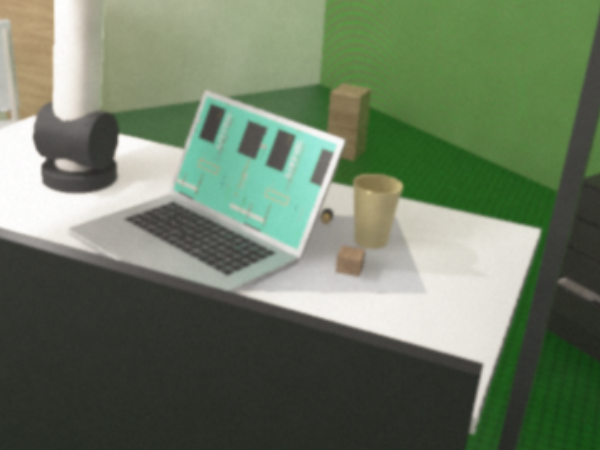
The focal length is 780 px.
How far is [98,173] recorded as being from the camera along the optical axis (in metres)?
1.474

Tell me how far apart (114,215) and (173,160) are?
0.309m

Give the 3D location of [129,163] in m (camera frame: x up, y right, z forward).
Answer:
(0.127, -0.352, 1.618)

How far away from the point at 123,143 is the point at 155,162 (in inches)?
5.03

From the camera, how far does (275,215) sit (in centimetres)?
131.5

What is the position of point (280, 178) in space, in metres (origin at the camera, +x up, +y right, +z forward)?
(0.078, -0.033, 1.320)

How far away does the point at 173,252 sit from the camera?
126.5 cm

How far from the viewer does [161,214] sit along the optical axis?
4.549 ft

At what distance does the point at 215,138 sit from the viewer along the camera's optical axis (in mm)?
1419

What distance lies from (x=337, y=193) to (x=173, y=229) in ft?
1.201

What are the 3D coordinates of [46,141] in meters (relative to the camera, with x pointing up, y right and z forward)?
(0.153, -0.470, 1.450)

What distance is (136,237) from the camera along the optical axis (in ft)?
4.276

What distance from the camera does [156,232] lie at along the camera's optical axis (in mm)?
1322

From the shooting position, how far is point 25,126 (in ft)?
5.817

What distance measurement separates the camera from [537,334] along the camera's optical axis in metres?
0.873
